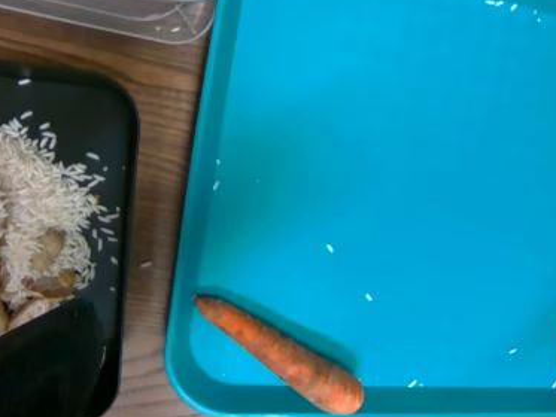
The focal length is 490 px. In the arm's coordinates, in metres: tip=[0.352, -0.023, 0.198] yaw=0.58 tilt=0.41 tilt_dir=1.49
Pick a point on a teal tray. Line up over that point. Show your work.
Teal tray: pixel (453, 103)
Spot straight below the gripper: (246, 165)
Offset right in the picture ~ 0.135 m
Offset up in the picture ~ 0.037 m
Picture right, in the arm's axes = (cos(yaw), sin(yaw)) = (cos(0.58), sin(0.58)) = (0.836, 0.548)
Picture up, in the arm's axes = (-sin(yaw), cos(yaw)) = (-0.548, 0.836)
Move = offset right * picture right + offset up * picture up = 0.135 * (0.836, 0.548) + 0.037 * (-0.548, 0.836) = (0.093, 0.105) m
Target = tip + move = (0.352, -0.023) + (0.093, 0.105) = (0.445, 0.082) m
Length of the move = sqrt(0.093**2 + 0.105**2) = 0.140 m
Lined up before the move (within 0.02 m)? 0.140 >= 0.02, so no
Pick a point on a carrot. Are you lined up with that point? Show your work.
Carrot: pixel (324, 383)
Spot straight below the gripper: (246, 165)
Offset right in the picture ~ 0.043 m
Offset up in the picture ~ -0.133 m
Picture right, in the arm's axes = (cos(yaw), sin(yaw)) = (cos(0.58), sin(0.58)) = (0.836, 0.548)
Picture up, in the arm's axes = (-sin(yaw), cos(yaw)) = (-0.548, 0.836)
Move = offset right * picture right + offset up * picture up = 0.043 * (0.836, 0.548) + (-0.133) * (-0.548, 0.836) = (0.109, -0.088) m
Target = tip + move = (0.352, -0.023) + (0.109, -0.088) = (0.461, -0.111) m
Length of the move = sqrt(0.109**2 + (-0.088)**2) = 0.140 m
Lined up (within 0.02 m)? 0.140 >= 0.02, so no
